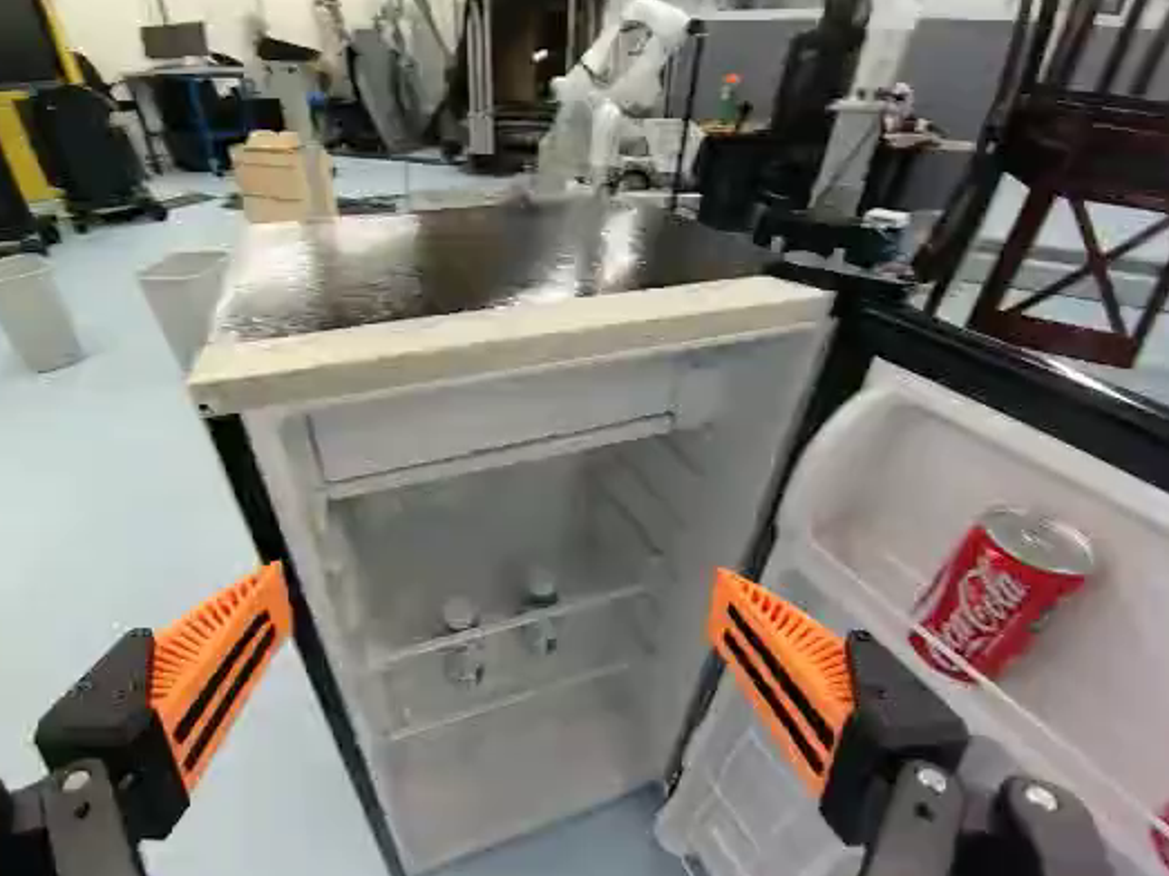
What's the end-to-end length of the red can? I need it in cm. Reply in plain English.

The estimate for the length of the red can is 10.7cm.

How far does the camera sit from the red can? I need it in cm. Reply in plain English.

Along the camera's viewing axis, the red can is 28.6cm out.

